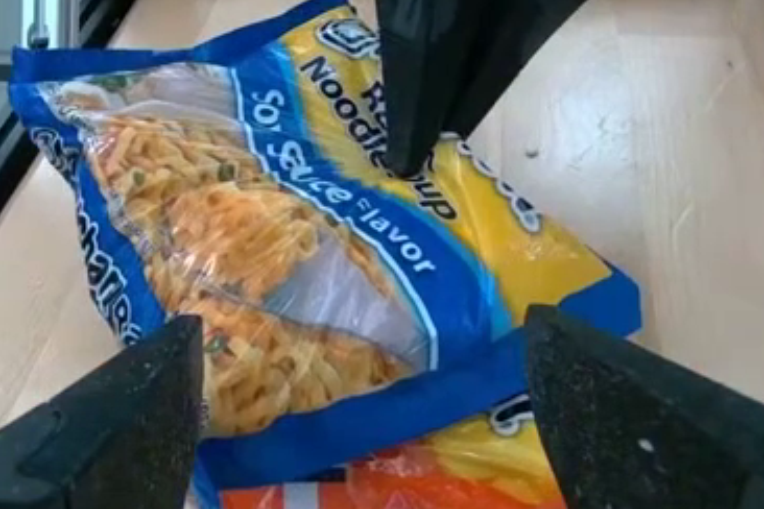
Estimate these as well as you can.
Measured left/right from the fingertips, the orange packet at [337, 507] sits 2 millimeters to the left.
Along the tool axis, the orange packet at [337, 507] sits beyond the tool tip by 18 millimeters.
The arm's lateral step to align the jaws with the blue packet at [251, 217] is 20 millimeters to the left.
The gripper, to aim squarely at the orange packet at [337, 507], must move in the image down.
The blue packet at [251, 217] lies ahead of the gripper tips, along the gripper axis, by 43 millimeters.
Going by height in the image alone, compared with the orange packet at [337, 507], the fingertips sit higher.
